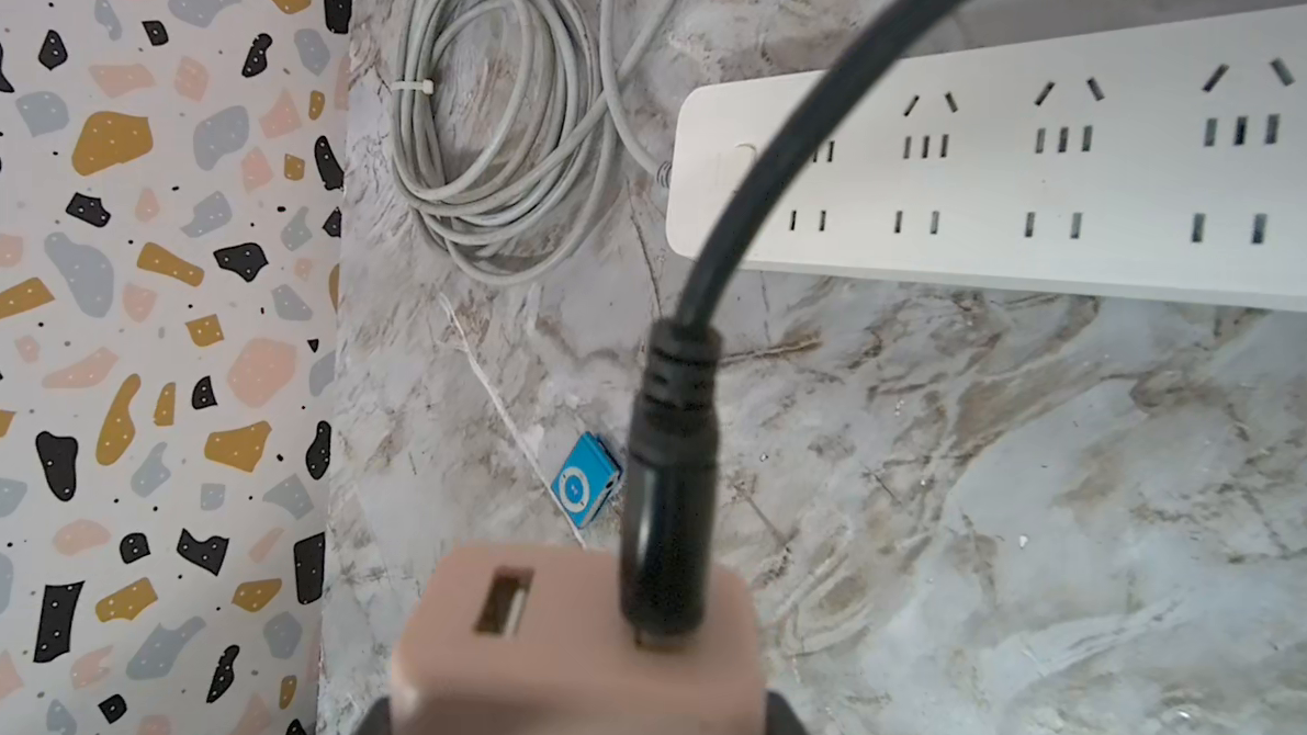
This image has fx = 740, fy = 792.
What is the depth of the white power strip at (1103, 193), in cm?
21.3
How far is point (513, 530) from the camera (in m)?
0.446
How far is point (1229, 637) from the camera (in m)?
0.215
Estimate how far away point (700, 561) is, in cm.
7.4
